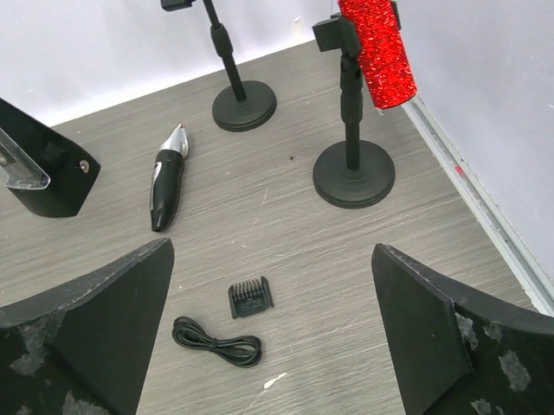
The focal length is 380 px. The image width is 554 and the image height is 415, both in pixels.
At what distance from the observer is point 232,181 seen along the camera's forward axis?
1.800 ft

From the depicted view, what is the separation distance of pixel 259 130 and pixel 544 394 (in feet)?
1.845

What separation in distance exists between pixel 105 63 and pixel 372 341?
0.633 m

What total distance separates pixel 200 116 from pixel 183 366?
0.403 meters

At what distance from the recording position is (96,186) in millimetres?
597

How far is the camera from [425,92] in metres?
0.579

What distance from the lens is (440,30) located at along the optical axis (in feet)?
1.608

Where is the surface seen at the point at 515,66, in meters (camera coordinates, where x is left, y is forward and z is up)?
(-0.243, 0.379, 0.144)

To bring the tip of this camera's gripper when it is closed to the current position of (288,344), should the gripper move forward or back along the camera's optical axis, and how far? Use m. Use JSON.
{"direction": "forward", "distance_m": 0.260}

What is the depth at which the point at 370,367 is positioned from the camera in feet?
1.253

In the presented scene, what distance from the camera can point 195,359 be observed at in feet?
1.373

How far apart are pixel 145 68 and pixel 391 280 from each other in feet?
2.260

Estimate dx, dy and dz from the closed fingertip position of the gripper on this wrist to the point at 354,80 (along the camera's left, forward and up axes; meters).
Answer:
(-0.082, 0.225, 0.144)

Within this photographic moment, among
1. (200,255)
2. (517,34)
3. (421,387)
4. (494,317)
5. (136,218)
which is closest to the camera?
(494,317)

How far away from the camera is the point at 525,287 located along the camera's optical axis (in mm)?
395

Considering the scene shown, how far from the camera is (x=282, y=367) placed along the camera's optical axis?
398 millimetres

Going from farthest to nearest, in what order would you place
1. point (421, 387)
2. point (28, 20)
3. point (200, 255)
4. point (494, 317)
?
point (28, 20), point (200, 255), point (421, 387), point (494, 317)

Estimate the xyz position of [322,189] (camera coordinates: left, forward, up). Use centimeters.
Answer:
(-6.0, 49.6, 2.3)

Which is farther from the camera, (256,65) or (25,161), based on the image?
(256,65)

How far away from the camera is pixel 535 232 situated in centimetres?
41.9

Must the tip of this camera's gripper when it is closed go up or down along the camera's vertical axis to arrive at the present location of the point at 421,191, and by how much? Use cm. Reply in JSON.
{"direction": "up", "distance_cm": 3.8}

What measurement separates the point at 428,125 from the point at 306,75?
0.730 ft

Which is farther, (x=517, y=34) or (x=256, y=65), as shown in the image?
(x=256, y=65)

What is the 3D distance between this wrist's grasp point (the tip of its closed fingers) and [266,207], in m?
0.363

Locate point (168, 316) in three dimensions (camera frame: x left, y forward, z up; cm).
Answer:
(13.2, 45.3, -13.2)

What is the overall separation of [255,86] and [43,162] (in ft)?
1.127

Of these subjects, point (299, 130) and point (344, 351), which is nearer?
point (344, 351)
